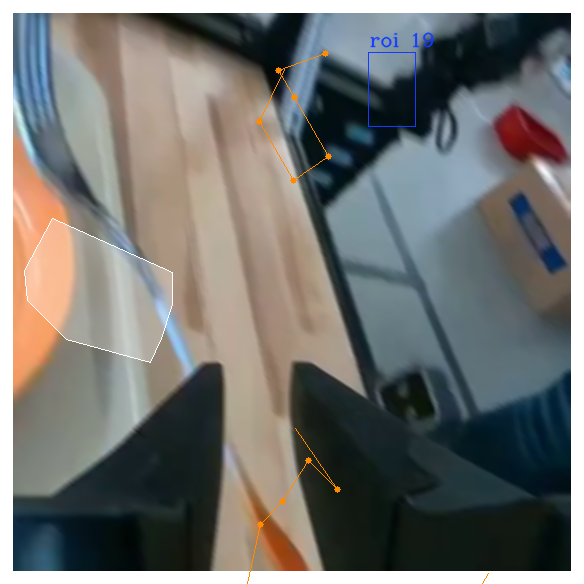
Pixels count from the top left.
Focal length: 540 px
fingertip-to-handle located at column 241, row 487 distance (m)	0.225
